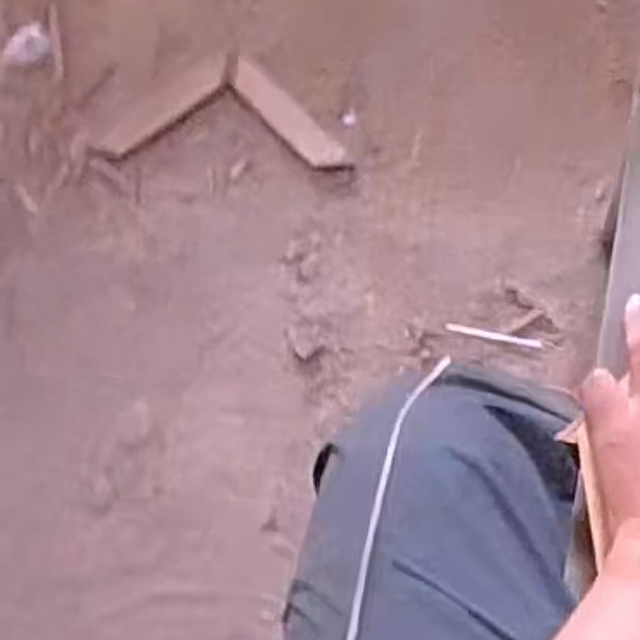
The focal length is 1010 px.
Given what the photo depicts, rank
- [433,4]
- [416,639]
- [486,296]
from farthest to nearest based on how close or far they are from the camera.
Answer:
[433,4]
[486,296]
[416,639]

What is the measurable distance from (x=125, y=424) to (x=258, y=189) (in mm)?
288

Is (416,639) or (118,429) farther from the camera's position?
(118,429)

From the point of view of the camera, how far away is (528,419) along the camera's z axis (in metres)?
0.572

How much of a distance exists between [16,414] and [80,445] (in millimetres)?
86

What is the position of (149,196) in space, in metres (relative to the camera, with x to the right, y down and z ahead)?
(-0.184, -0.135, 1.156)

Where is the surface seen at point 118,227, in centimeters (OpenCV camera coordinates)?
(-21.7, -10.0, 115.8)

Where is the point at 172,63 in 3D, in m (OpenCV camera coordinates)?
(-0.161, -0.286, 1.174)

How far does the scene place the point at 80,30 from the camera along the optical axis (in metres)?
1.205

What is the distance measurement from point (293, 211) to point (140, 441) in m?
0.291

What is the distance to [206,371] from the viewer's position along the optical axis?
108.9 centimetres

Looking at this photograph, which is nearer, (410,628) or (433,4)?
(410,628)

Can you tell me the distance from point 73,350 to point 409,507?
71.2 cm

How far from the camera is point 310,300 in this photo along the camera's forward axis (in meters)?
1.074

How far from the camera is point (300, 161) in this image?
110.8cm

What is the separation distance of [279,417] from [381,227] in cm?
22.7

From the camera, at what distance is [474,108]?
1.102 m

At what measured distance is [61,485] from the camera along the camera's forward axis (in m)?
1.106

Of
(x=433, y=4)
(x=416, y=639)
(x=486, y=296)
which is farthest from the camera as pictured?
(x=433, y=4)

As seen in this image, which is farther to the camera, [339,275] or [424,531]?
[339,275]

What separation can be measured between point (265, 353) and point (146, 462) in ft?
0.556

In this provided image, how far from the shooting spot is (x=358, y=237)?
1080 mm

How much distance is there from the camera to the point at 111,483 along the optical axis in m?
1.089
